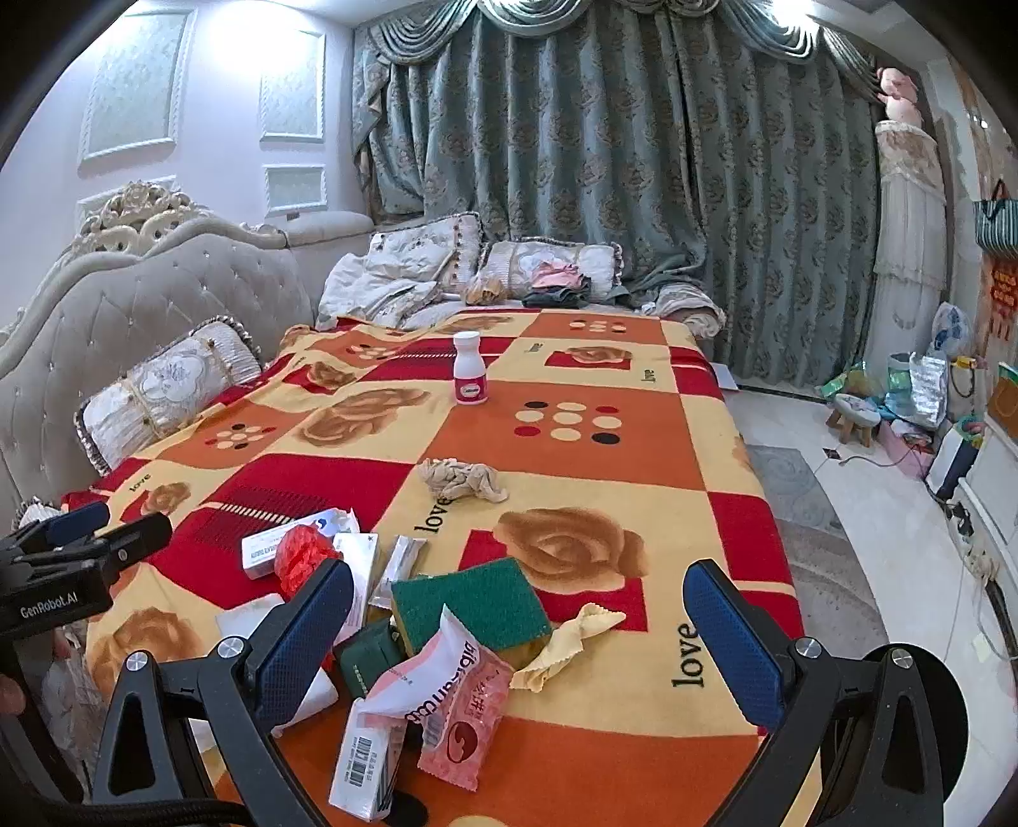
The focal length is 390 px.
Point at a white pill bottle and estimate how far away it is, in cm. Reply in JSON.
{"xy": [469, 376], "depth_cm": 57.2}
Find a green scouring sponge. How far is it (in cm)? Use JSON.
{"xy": [471, 605], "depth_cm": 25.3}
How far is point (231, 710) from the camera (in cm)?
4.5
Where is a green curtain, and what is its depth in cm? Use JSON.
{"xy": [605, 159], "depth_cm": 144.3}
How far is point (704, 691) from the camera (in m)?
0.210
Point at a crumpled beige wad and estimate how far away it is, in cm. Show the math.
Pixel: (462, 479)
Opposite edges: (422, 480), (498, 481)
Size in the image = sqrt((498 - 422)^2 + (481 - 480)^2) = 76 px
Real size: about 7.8 cm
Depth = focal length * real size / size in the image = 390 * 7.8 / 76 = 40.0 cm
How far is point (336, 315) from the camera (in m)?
1.393
